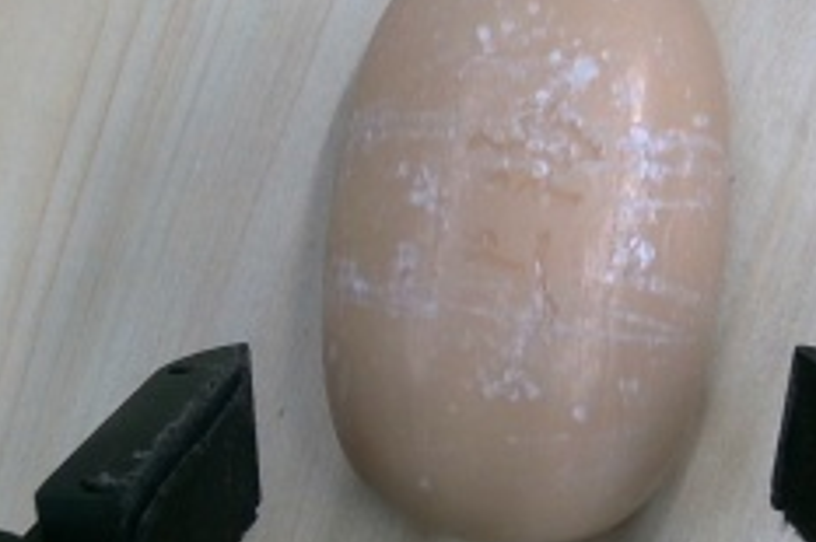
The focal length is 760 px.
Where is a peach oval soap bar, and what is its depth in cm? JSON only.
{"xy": [520, 284], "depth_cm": 10.3}
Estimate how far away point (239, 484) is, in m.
0.09
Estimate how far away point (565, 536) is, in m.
0.11
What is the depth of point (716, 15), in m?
0.13
